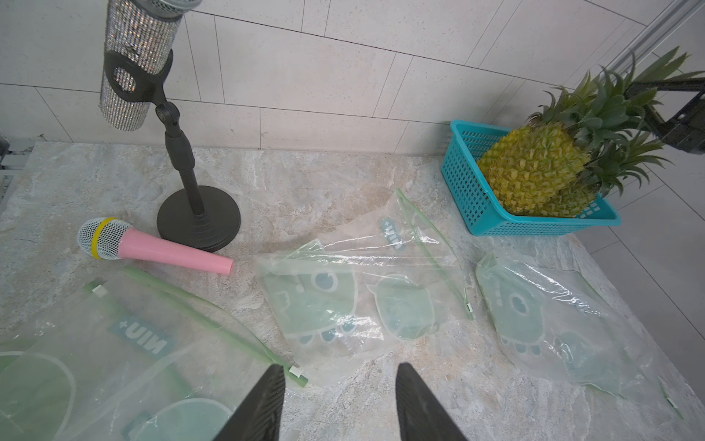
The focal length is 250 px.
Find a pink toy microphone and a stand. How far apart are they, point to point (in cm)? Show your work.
Pink toy microphone: at (160, 252), depth ≈ 31.2 cm
Stand: at (198, 221), depth ≈ 36.0 cm
Difference across the image ≈ 4.3 cm
Depth difference = 36.0 - 31.2 = 4.8 cm
Distance = √(difference across the image² + depth difference²) = √(4.3² + 4.8²) = 6.4 cm
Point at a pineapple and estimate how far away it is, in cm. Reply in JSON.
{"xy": [530, 168], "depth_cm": 47.4}
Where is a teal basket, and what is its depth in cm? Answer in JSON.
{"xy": [469, 183], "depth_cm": 50.1}
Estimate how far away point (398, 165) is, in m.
0.57
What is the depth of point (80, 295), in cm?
28.9
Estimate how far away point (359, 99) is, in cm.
48.7
